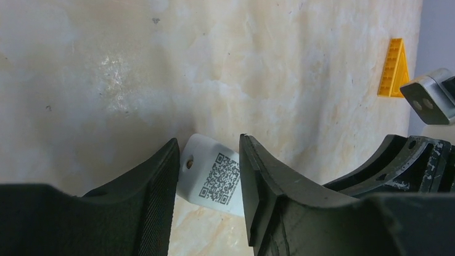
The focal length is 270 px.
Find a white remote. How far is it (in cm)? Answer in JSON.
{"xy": [209, 186], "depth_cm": 14.5}
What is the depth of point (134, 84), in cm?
13.1
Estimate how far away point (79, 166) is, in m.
0.12
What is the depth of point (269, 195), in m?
0.08
